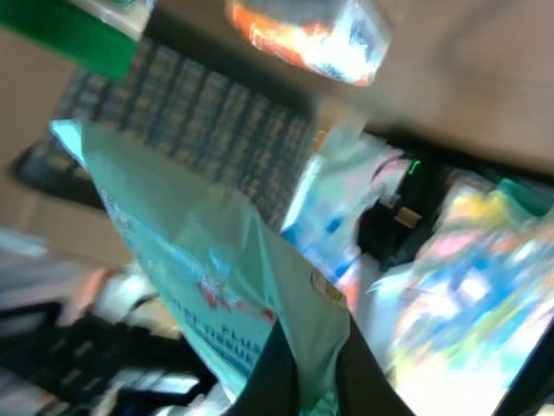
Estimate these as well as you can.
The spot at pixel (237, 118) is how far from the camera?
Estimated at 56 cm.
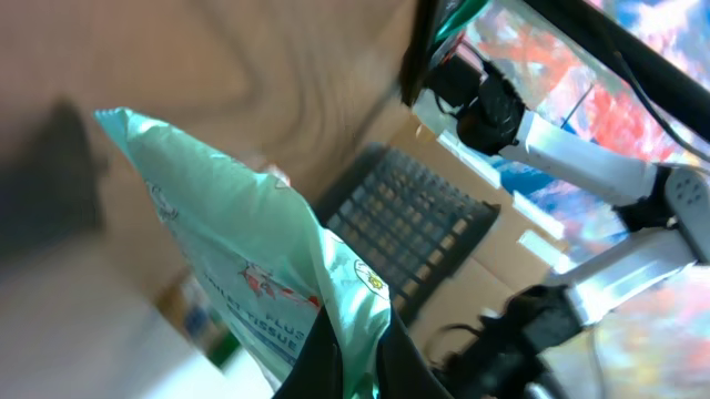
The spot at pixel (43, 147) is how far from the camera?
Estimated at 11 cm.
